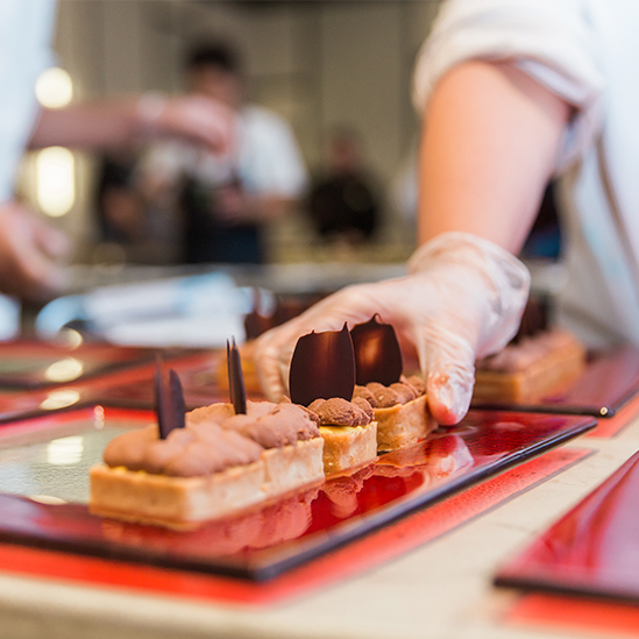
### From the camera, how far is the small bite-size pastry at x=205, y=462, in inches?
It's about 24.9 in away.

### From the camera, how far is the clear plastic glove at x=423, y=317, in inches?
It's about 33.0 in away.

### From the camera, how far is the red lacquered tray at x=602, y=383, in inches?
It's about 36.5 in away.

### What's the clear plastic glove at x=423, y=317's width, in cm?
roughly 10.1 cm

